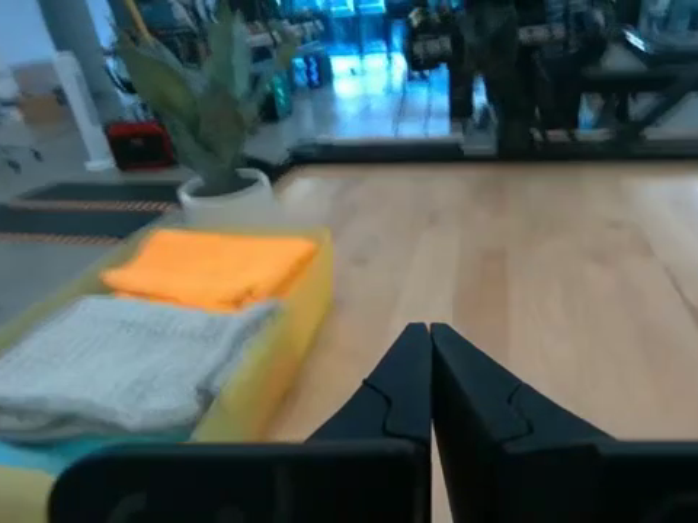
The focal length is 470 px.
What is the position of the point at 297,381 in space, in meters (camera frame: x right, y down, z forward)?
(-0.038, 0.089, 0.351)

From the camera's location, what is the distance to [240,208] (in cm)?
49.8

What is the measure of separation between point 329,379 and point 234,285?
100 millimetres

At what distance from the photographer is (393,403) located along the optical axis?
0.222ft

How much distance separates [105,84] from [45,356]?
467.3 centimetres

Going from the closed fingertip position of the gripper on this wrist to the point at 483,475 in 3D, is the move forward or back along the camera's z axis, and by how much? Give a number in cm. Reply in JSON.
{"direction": "back", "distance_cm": 4.4}

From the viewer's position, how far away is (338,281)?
470 mm

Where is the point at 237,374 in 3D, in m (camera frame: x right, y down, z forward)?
(-0.062, 0.063, 0.268)

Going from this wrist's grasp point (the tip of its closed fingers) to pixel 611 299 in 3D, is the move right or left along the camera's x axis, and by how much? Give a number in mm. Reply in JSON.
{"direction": "right", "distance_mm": 205}

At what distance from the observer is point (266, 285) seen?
356mm

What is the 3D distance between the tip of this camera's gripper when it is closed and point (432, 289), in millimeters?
332

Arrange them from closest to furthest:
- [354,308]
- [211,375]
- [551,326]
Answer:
[211,375]
[551,326]
[354,308]

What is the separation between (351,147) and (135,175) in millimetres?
3556

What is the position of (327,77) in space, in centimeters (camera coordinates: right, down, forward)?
(-19.5, -176.3, 455.5)

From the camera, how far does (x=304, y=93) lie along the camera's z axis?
461.1 centimetres

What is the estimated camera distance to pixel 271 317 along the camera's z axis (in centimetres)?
31.4

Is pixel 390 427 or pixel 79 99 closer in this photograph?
pixel 390 427

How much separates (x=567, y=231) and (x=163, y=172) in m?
3.876

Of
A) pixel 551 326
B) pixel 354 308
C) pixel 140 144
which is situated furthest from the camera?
pixel 140 144

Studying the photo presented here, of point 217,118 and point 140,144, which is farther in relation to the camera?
point 140,144

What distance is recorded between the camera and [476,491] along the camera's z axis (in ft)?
0.222

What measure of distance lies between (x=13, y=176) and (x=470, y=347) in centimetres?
507.2

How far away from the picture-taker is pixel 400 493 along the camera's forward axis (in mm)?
35

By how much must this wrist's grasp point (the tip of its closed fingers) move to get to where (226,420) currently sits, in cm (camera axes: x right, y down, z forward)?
(-8.3, 6.4, 14.4)

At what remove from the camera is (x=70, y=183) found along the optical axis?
12.841 ft

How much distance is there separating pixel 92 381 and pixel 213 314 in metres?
0.083

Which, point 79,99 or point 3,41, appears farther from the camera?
point 3,41
